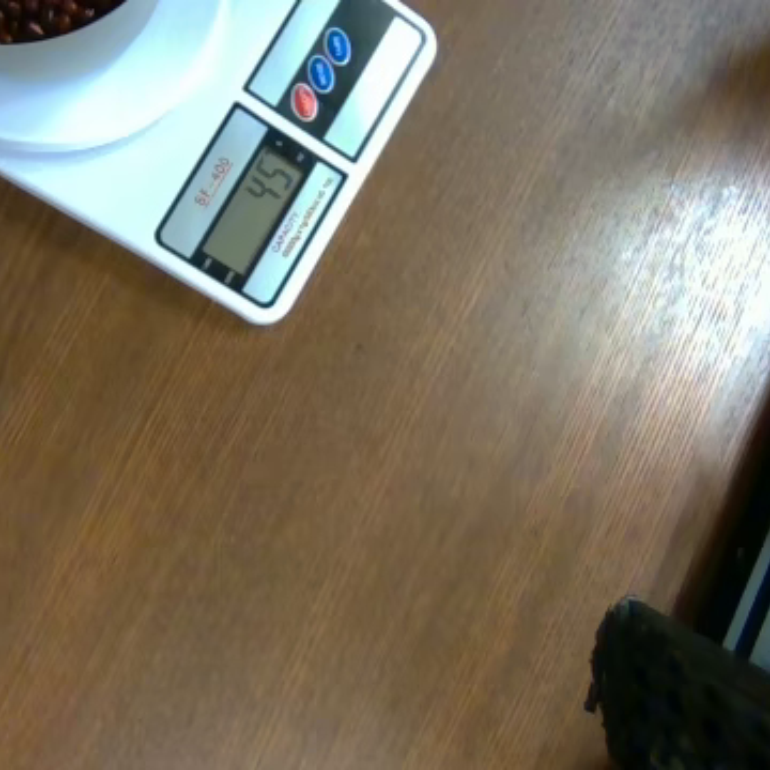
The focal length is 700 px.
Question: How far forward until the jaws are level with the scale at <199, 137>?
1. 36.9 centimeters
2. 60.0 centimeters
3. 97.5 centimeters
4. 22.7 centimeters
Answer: 4

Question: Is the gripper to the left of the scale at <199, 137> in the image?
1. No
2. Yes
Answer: 1

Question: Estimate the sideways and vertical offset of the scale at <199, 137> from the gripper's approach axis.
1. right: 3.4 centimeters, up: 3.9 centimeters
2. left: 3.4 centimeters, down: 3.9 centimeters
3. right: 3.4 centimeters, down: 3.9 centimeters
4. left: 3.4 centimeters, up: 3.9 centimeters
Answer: 4

